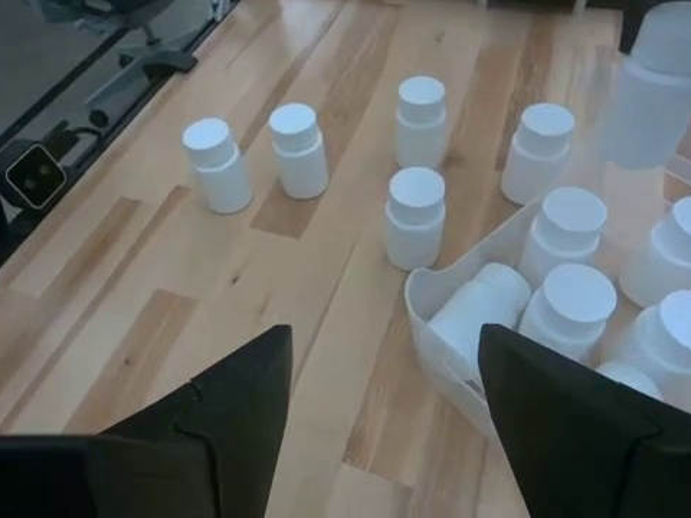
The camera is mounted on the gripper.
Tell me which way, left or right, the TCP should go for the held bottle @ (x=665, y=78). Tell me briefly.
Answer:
Right, as far as I can tell.
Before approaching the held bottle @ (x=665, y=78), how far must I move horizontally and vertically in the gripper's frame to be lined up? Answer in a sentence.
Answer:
Shift 13.7 cm to the right and 6.0 cm up.
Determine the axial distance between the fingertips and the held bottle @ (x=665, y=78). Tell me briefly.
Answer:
About 13.3 cm along the axis.
